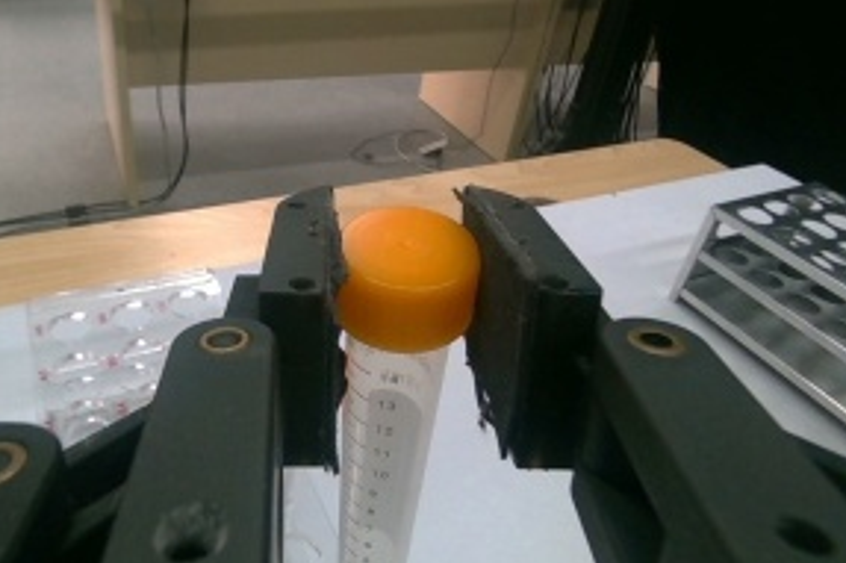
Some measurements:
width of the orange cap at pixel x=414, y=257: 1.9 cm
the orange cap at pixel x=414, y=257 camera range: 9.8 cm
